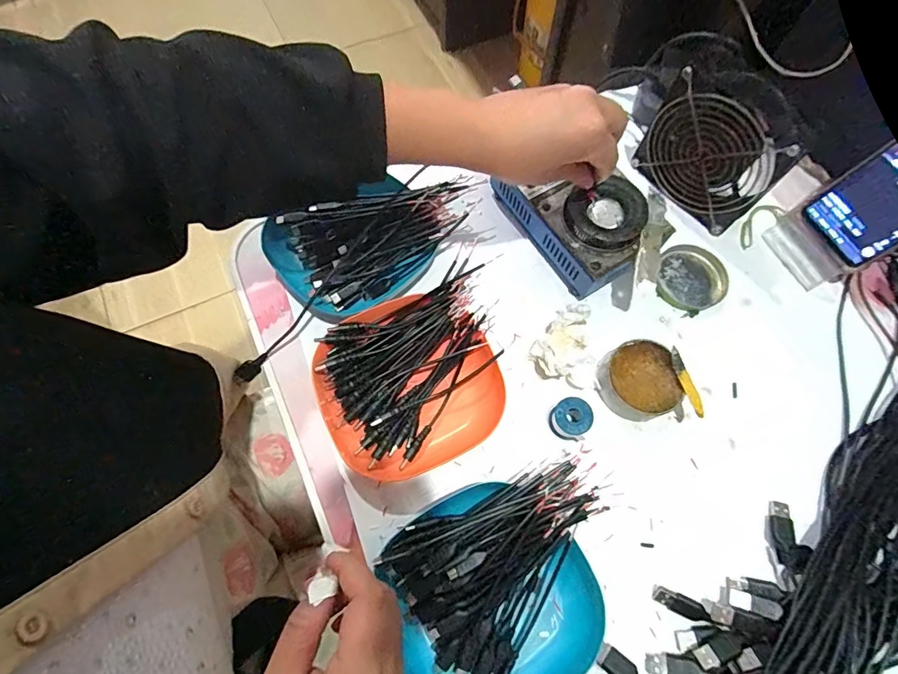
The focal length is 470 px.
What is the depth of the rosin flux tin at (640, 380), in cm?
39.4
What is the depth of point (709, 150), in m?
0.406
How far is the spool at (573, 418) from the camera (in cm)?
37.9
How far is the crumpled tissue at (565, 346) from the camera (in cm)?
39.9
